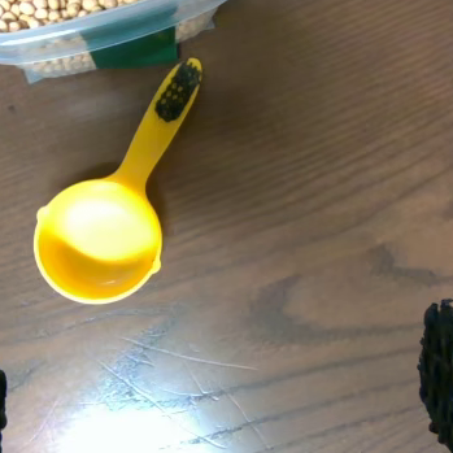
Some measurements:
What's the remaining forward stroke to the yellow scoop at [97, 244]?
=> About 12.9 centimeters.
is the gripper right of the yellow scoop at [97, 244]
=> Yes.
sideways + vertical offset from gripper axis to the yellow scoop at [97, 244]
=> Left 5.4 centimeters, down 3.7 centimeters.
